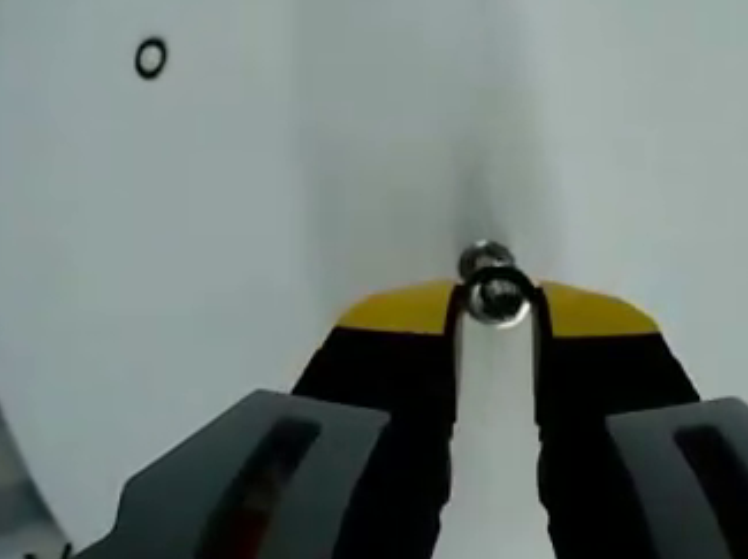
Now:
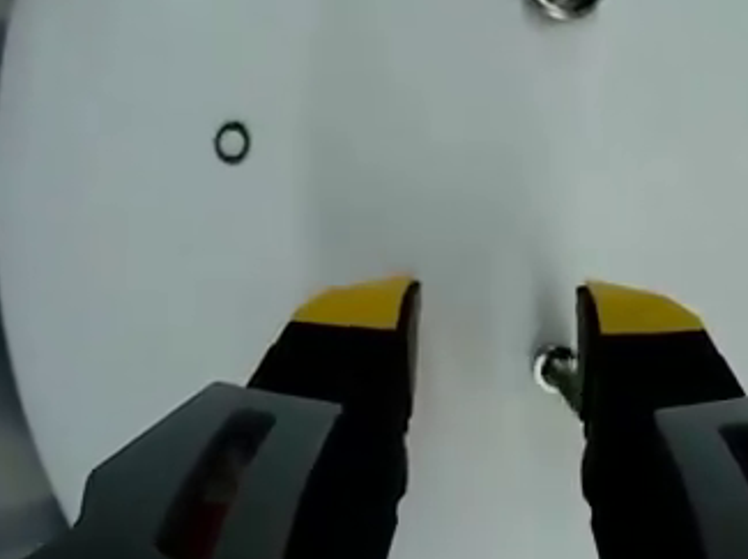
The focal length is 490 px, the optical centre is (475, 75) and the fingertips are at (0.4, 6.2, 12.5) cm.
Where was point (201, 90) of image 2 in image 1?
[132, 21]
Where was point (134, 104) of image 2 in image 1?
[70, 44]
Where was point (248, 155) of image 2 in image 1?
[165, 69]
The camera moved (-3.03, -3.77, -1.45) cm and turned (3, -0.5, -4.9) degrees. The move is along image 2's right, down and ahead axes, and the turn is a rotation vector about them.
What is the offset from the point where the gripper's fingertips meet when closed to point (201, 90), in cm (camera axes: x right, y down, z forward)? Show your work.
Match in image 1: (132, 21)
Lens distortion: too large to triangulate
Depth by eye ≈ 19.9 cm
Right of the camera ≈ -12.5 cm
Down from the camera ≈ 0.7 cm
Offset = (right, down, depth) - fingertips = (-12.5, 0.7, 19.9) - (0.4, 6.2, 12.5) = (-12.9, -5.5, 7.4) cm
Would the fingertips close on that exact spot? no
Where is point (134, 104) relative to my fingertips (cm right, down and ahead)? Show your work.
Match in image 1: (70, 44)
Lens distortion: too large to triangulate
Depth by eye ≈ 19.5 cm
Right of the camera ≈ -16.5 cm
Down from the camera ≈ 1.4 cm
Offset = (right, down, depth) - fingertips = (-16.5, 1.4, 19.5) - (0.4, 6.2, 12.5) = (-16.9, -4.8, 7.0) cm
Would the fingertips close on that exact spot? no
